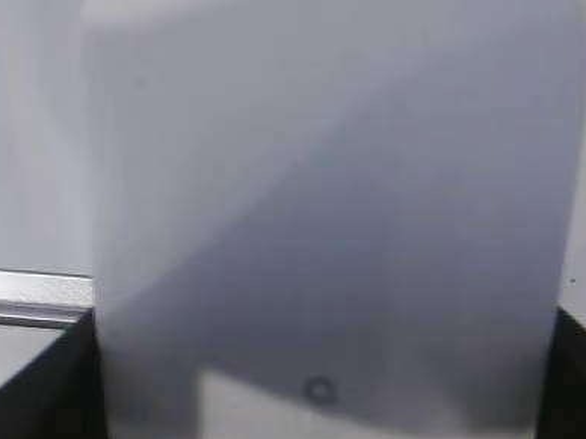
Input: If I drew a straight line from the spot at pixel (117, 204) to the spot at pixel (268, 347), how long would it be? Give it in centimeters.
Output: About 2.8 cm, straight-line.
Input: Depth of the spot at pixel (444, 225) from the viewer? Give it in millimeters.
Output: I'd estimate 94 mm.
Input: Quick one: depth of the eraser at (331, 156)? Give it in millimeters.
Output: 91 mm.
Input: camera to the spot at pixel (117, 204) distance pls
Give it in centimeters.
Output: 9.4 cm, roughly.
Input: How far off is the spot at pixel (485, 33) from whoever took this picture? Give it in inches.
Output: The camera is 3.4 in from the spot at pixel (485, 33).
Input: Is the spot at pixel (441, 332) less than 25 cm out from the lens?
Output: Yes.
